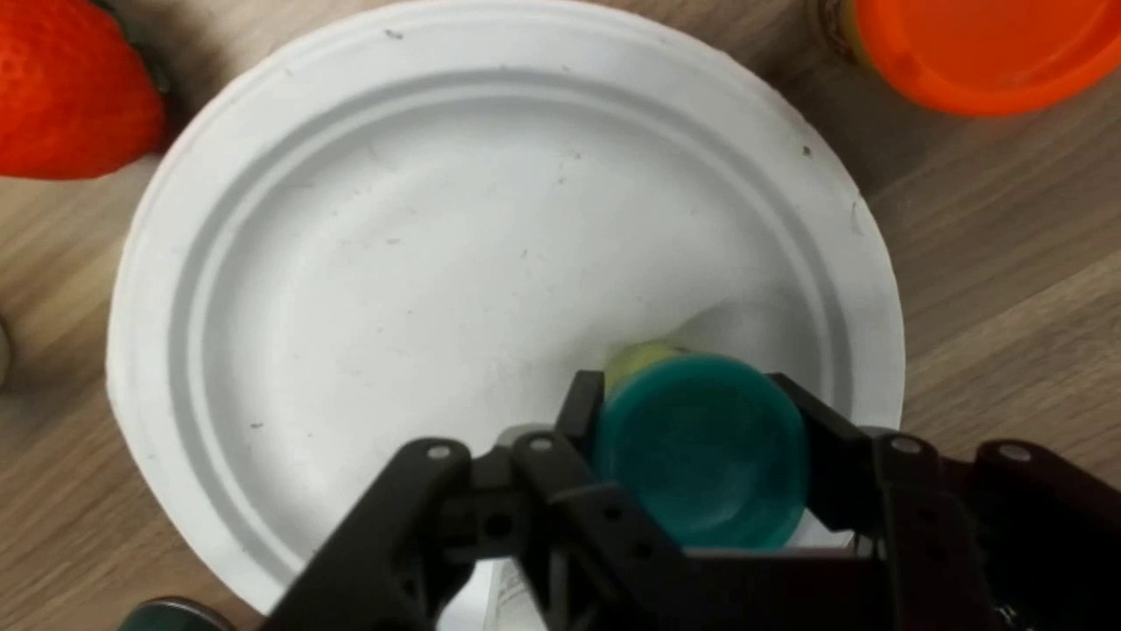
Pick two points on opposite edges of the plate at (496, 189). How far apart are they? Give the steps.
True size ≈ 19.8 cm
Edges: (107, 372), (837, 159)
Size in the image = √((837 − 107)² + (372 − 159)²) = 760 px
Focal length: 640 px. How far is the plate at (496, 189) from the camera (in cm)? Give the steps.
Depth = focal length × true size / size in the image = 640 × 19.8 / 760 = 16.7 cm
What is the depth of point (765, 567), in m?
0.094
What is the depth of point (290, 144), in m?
0.153
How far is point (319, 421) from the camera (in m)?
0.202
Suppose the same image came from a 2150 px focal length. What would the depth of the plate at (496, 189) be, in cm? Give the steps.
Depth = focal length × true size / size in the image = 2150 × 19.8 / 760 = 56.0 cm
